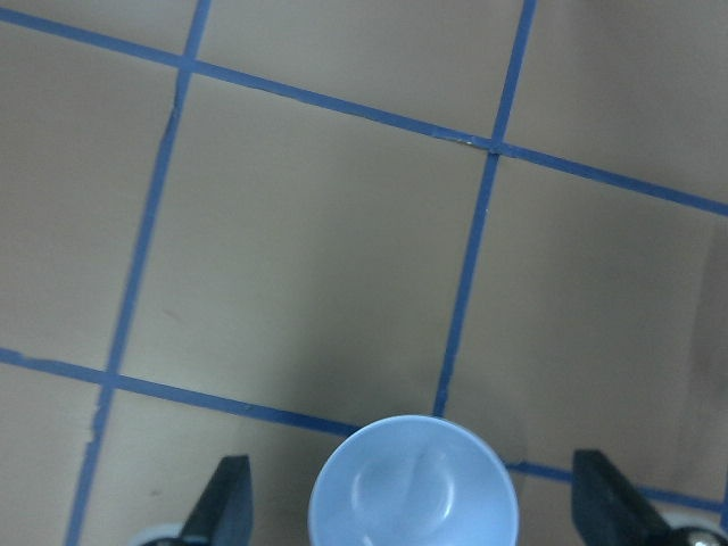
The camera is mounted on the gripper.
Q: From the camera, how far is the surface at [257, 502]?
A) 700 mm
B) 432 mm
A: B)
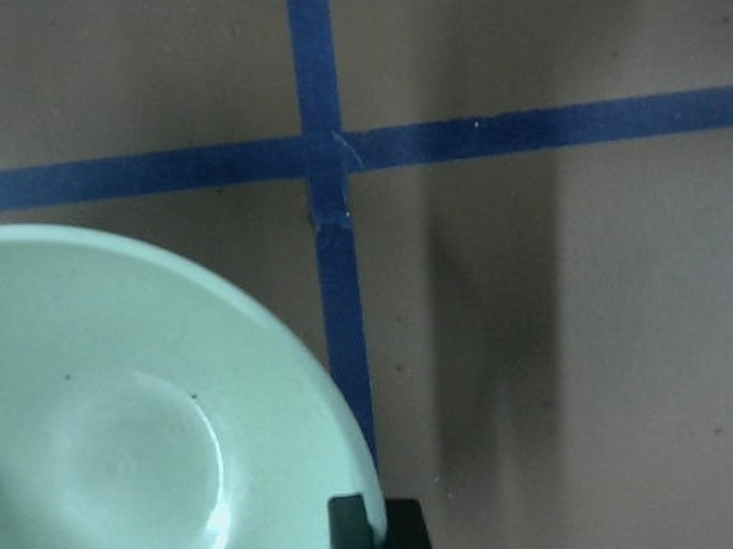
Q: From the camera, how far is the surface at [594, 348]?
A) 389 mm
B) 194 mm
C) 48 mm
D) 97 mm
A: B)
